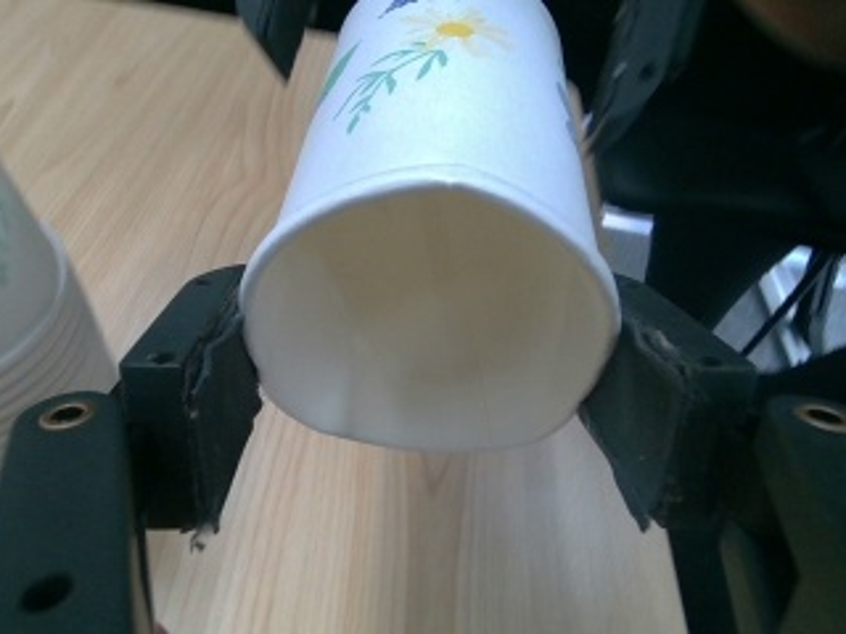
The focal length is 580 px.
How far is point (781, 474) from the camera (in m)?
0.061
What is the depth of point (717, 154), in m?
0.342
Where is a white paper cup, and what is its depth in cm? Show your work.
Position in the image: (426, 297)
Edge pixels: (278, 224), (590, 224)
Size in pixels = 590 − 278 = 312 px
Physical size ≈ 4.5 cm
Distance from the camera = focal length × physical size ÷ size in pixels = 580 × 4.5 ÷ 312 = 8.4 cm
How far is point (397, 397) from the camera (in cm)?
9.8
